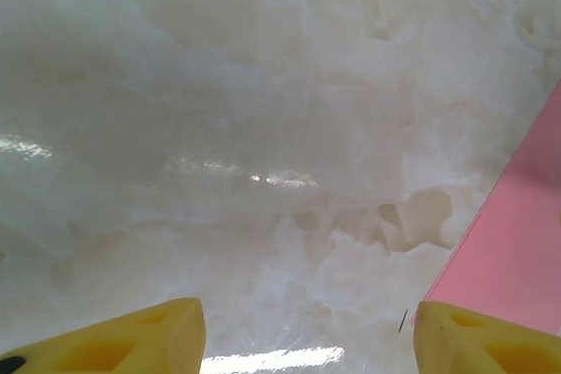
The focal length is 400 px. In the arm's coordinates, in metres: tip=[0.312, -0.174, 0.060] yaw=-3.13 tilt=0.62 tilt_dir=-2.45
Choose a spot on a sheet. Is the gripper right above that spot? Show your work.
Sheet: pixel (539, 222)
Where the gripper would land: (244, 265)
Gap right in the picture ≈ 0.157 m
Gap up in the picture ≈ 0.001 m
Picture right, in the arm's axes = (cos(yaw), sin(yaw)) = (cos(-3.13), sin(-3.13)) = (-1.000, -0.012)
Picture up, in the arm's axes = (-sin(yaw), cos(yaw)) = (0.012, -1.000)
Move = gap right × picture right + gap up × picture up = 0.157 × (-1.000, -0.012) + 0.001 × (0.012, -1.000) = (-0.157, -0.003) m
Target = tip + move = (0.312, -0.174) + (-0.157, -0.003) = (0.155, -0.177) m
Distance to move = √((-0.157)² + (-0.003)²) = 0.157 m
Lined up (within 0.02 m)? 0.157 ≥ 0.02, so no
